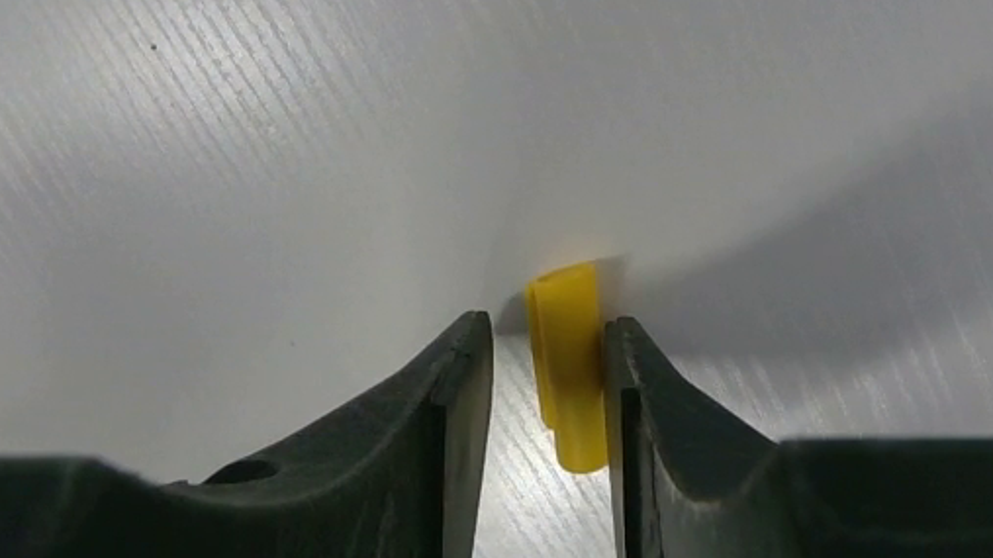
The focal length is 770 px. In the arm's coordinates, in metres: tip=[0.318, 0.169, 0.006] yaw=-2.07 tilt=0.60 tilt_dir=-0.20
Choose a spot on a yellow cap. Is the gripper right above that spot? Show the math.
Yellow cap: at (561, 302)
Where the gripper would land: (562, 326)
Error right in the picture: about -0.001 m
Error up in the picture: about 0.005 m
Picture right, in the arm's axes = (cos(yaw), sin(yaw)) = (cos(-2.07), sin(-2.07)) = (-0.479, -0.878)
Picture up, in the arm's axes = (-sin(yaw), cos(yaw)) = (0.878, -0.479)
Move = error right * picture right + error up * picture up = -0.001 * (-0.479, -0.878) + 0.005 * (0.878, -0.479) = (0.005, -0.002) m
Target = tip + move = (0.318, 0.169) + (0.005, -0.002) = (0.323, 0.167) m
Distance to move = sqrt(0.005^2 + (-0.002)^2) = 0.005 m
Lined up (within 0.02 m)? 0.005 < 0.02, so yes
